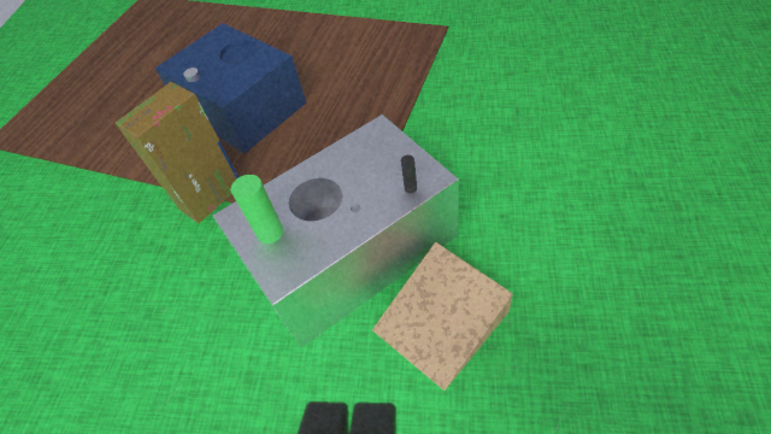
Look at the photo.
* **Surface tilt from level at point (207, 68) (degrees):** 0
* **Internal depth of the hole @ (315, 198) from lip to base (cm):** 3.4
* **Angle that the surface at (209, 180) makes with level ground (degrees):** 90
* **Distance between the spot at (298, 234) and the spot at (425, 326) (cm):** 10.9
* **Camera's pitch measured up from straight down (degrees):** 37
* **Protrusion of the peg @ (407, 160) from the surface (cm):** 2.9
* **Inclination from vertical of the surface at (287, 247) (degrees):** 90
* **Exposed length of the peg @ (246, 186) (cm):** 4.8
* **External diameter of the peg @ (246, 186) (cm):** 1.8
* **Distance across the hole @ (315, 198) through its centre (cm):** 3.8
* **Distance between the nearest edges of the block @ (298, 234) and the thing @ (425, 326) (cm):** 0.7
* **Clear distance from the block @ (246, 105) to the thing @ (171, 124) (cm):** 2.8
